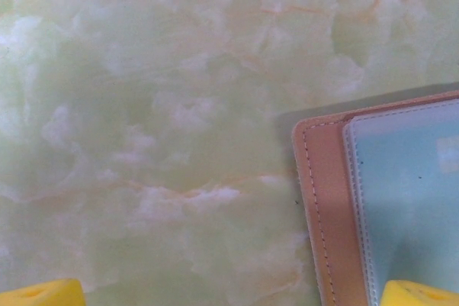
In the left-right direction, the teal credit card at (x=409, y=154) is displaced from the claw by 58mm to the right.
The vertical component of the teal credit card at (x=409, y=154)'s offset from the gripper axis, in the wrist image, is 33mm up.
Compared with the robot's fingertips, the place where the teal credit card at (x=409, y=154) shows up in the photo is higher.
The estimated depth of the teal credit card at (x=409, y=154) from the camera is 97mm.
